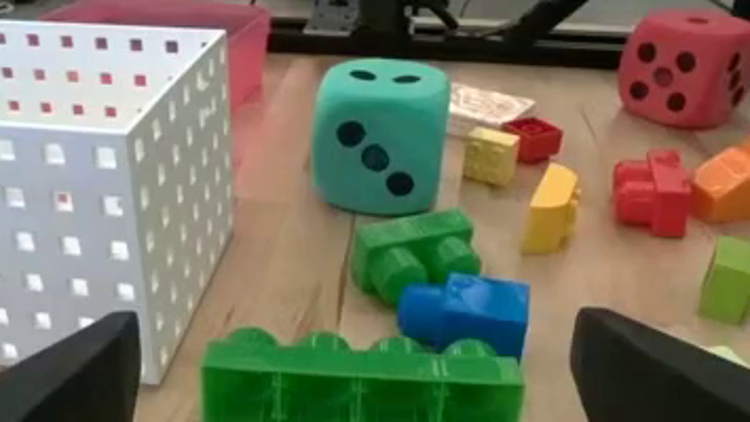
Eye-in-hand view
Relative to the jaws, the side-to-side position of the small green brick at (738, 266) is 0.205 m to the right.
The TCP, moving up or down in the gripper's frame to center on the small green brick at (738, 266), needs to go 0.082 m down.
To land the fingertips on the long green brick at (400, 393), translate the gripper 0.030 m to the right, 0.104 m down and 0.137 m forward.
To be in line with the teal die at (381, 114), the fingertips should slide 0.037 m to the right.
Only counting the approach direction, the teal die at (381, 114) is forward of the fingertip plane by 0.304 m.
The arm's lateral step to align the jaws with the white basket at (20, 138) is 0.111 m to the left.
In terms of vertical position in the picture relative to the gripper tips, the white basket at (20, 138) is further up.
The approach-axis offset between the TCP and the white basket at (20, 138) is 0.143 m.
